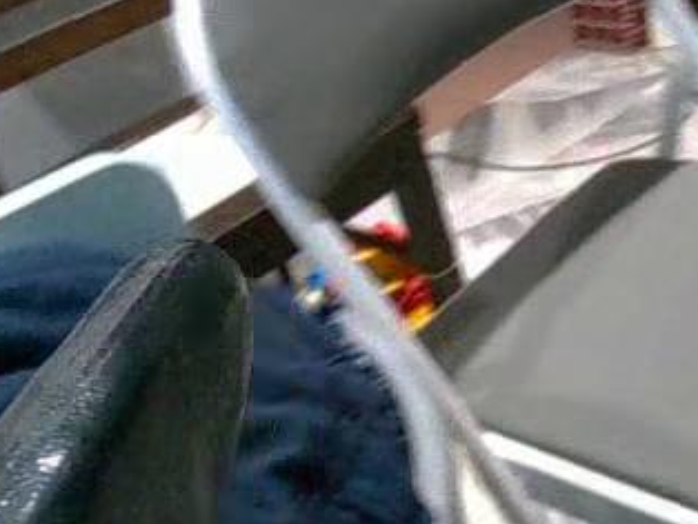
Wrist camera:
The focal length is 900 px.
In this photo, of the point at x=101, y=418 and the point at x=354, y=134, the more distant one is the point at x=354, y=134.
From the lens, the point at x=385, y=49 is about 24.8 inches away.
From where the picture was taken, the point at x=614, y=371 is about 24.1 inches away.
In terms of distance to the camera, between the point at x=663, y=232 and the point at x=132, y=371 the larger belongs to the point at x=663, y=232.
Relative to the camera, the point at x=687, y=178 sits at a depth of 31.3 inches.
